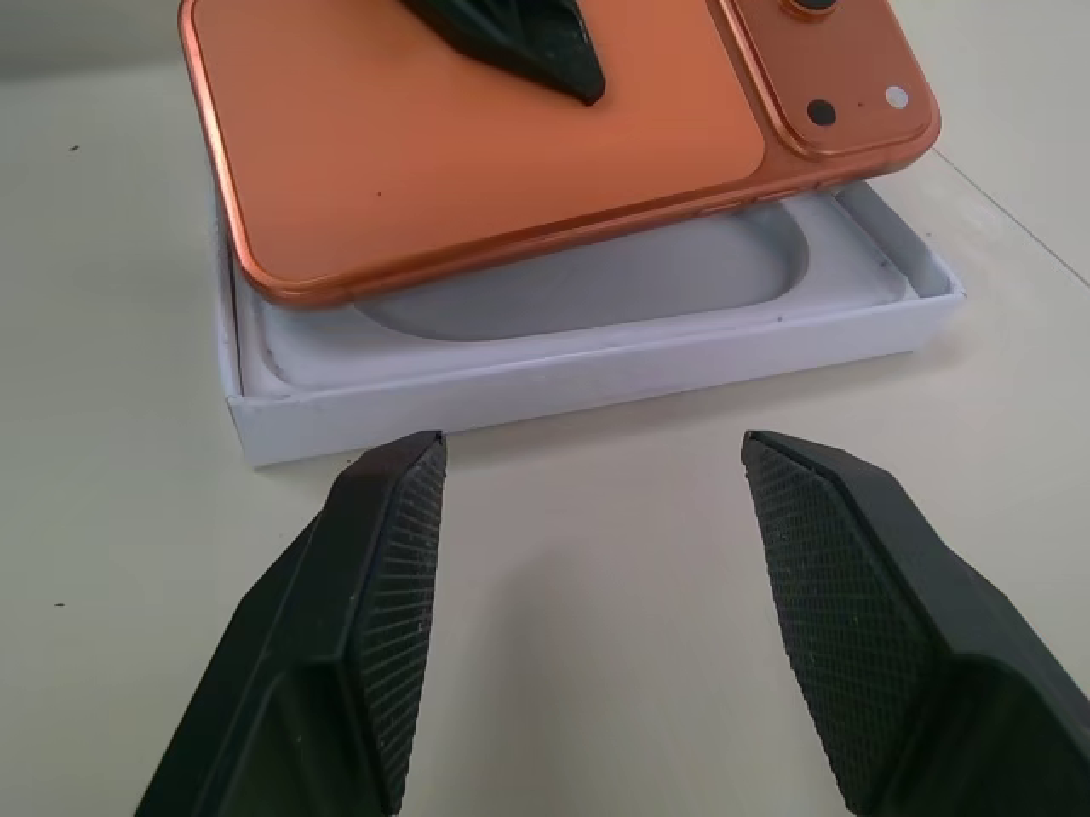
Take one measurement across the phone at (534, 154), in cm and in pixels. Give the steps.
Actual size ≈ 16.1 cm
Edge pixels: (212, 154), (920, 154)
Size in pixels = 920 - 212 = 708 px
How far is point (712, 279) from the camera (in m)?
0.19
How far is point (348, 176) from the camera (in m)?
0.13
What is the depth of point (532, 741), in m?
0.11
